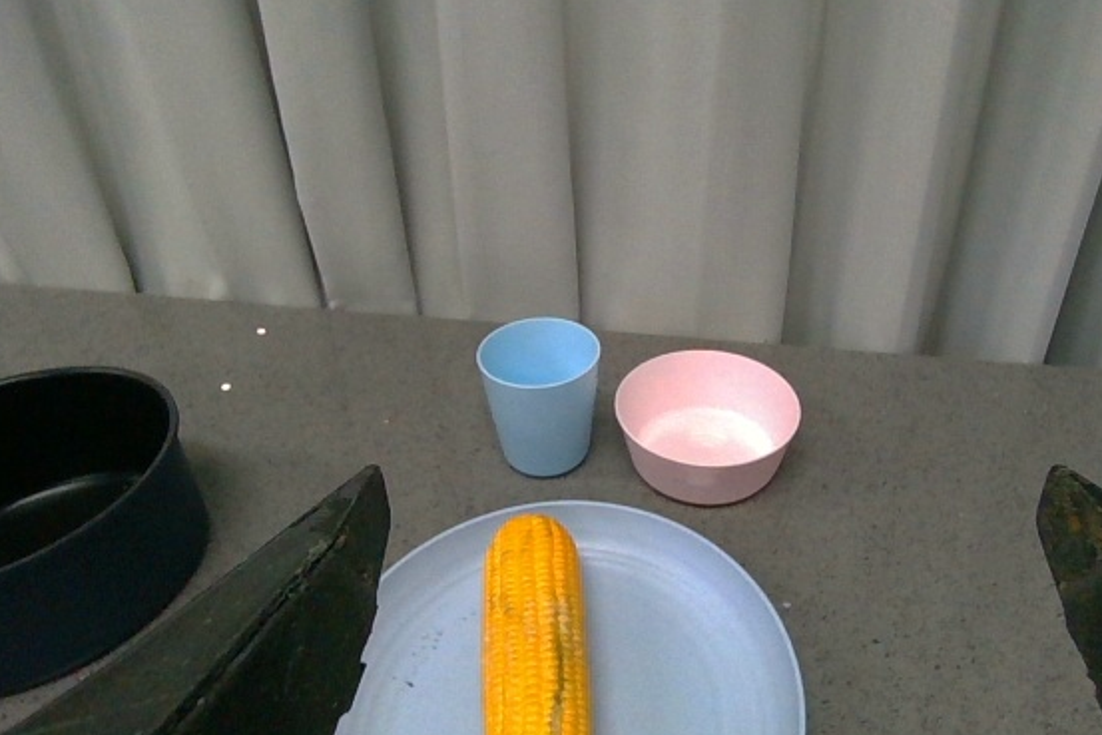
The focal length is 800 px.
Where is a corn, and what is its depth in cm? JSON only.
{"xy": [537, 702], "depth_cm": 32.6}
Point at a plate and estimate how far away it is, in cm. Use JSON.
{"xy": [696, 672], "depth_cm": 38.8}
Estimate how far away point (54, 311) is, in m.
0.70
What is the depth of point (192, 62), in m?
0.58
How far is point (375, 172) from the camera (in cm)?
62.6
